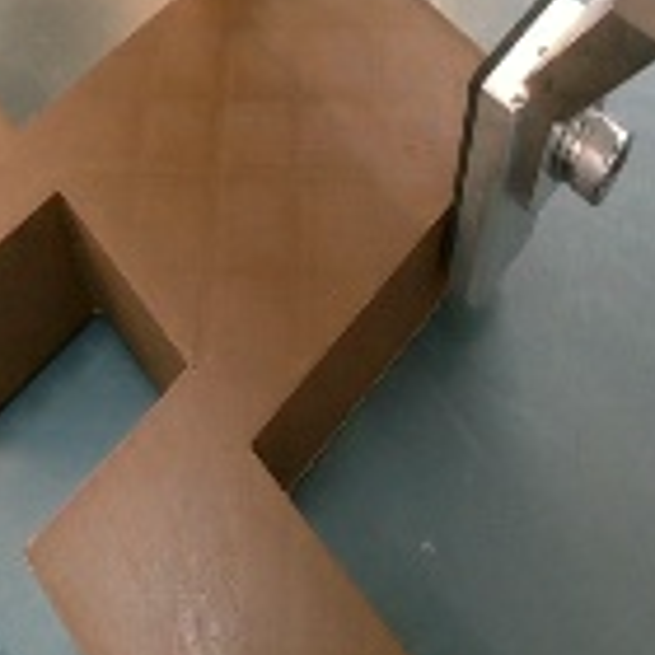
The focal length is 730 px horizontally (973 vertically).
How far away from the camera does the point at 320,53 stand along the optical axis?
0.142 metres

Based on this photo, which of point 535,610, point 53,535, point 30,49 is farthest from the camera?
point 30,49

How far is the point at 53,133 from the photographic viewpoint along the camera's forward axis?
13.2 centimetres

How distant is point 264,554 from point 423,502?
4.0 centimetres

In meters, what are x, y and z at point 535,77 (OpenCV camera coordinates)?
(0.031, -0.028, 0.109)

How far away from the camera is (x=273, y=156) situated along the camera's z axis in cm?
13.2

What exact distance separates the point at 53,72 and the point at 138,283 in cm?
7.1

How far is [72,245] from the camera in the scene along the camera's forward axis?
0.137m

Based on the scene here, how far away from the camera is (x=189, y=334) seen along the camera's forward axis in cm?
11.8

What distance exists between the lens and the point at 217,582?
104mm

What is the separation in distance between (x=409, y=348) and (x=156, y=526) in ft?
0.199

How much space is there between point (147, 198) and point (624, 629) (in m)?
0.101

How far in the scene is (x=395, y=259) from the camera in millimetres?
125

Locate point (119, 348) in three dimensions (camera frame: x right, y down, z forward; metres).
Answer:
(-0.042, 0.003, 0.145)

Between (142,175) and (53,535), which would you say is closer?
(53,535)

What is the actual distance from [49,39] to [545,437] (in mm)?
133

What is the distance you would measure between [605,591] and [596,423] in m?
0.024

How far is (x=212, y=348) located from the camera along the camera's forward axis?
11.7cm

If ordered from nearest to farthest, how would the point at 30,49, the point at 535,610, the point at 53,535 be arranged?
the point at 53,535 → the point at 535,610 → the point at 30,49

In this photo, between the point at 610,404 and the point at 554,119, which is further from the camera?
the point at 610,404

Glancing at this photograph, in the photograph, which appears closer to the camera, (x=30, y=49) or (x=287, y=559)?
(x=287, y=559)

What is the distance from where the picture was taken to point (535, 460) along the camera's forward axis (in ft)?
0.457

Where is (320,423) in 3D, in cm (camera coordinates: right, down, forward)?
(-0.1, 1.3, 13.1)
